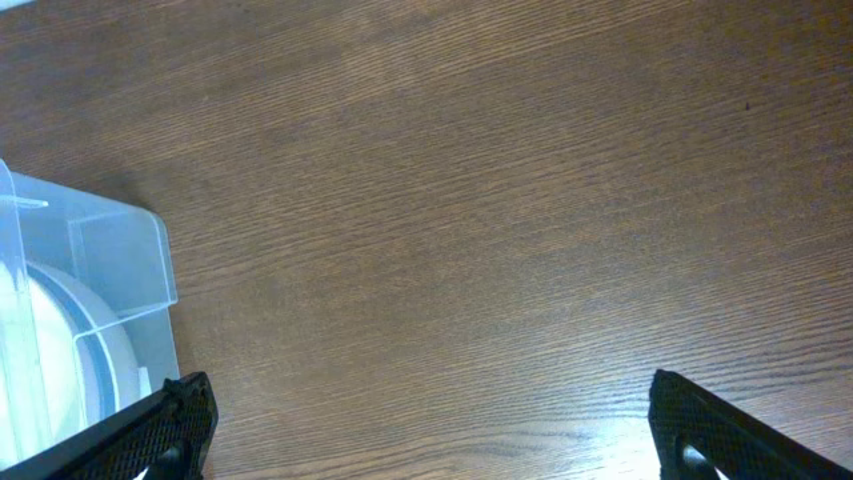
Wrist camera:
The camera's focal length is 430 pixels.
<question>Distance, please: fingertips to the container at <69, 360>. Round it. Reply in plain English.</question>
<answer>Approximately 0.25 m.</answer>
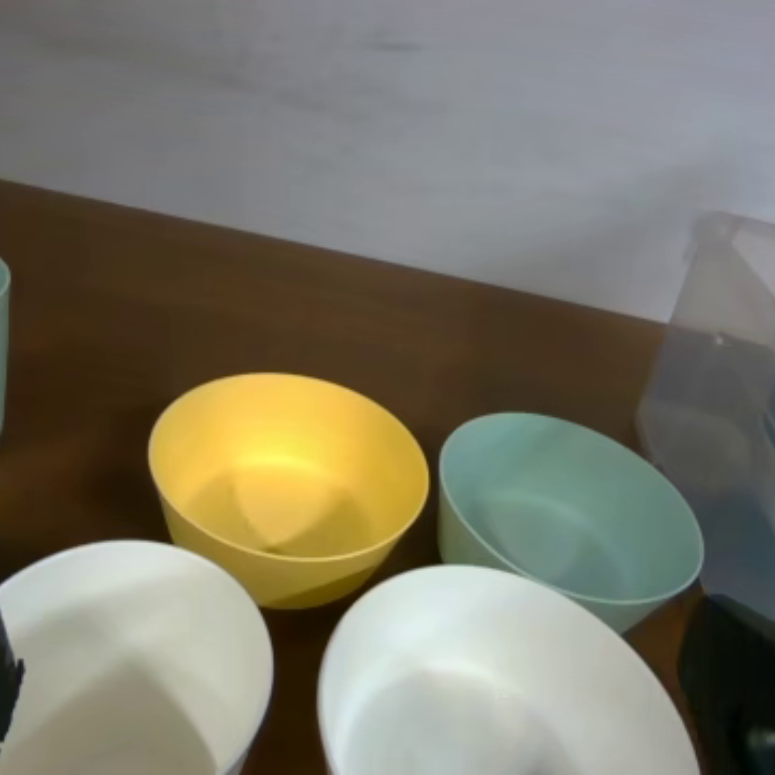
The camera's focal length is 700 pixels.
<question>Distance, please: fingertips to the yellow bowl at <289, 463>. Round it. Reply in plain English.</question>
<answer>Approximately 0.27 m.</answer>
